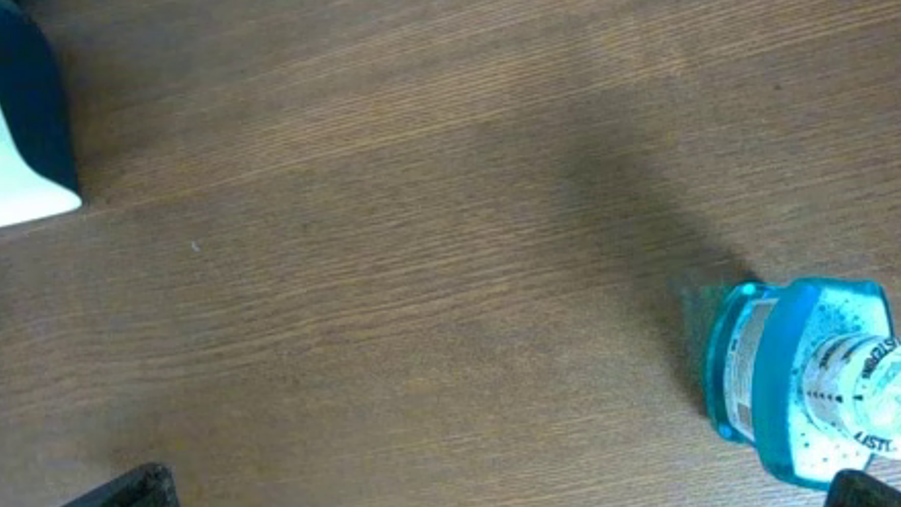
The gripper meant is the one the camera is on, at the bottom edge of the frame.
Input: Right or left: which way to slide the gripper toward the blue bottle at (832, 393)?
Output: right
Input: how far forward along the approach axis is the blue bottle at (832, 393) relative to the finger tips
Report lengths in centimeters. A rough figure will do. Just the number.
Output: 8
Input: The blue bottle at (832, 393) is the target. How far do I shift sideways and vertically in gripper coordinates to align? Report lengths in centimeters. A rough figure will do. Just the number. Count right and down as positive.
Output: [9, 4]
